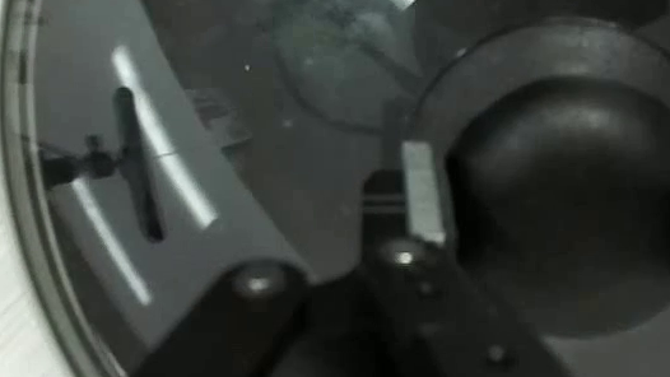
Along the viewing direction, how far away is the surface at (586, 144)?
A. 31.6 centimetres
B. 7.4 centimetres
C. 15.3 centimetres
C
Along the viewing direction, how far away is the surface at (69, 226)?
A. 11.2 centimetres
B. 24.0 centimetres
C. 5.3 centimetres
B
Along the viewing direction, how far away is the surface at (49, 147)?
A. 23.7 centimetres
B. 11.1 centimetres
A
Along the viewing direction, how far away is the surface at (570, 77)?
A. 15.7 centimetres
B. 7.6 centimetres
A
Along the viewing direction, how far away is the surface at (450, 298)?
A. 8.0 centimetres
B. 5.6 centimetres
C. 11.5 centimetres
C
Along the viewing direction, how far away is the surface at (247, 302)?
A. 21.9 centimetres
B. 6.1 centimetres
C. 11.6 centimetres
C
In this picture, how far from the camera is the surface at (189, 324)?
A. 23.1 centimetres
B. 11.3 centimetres
B
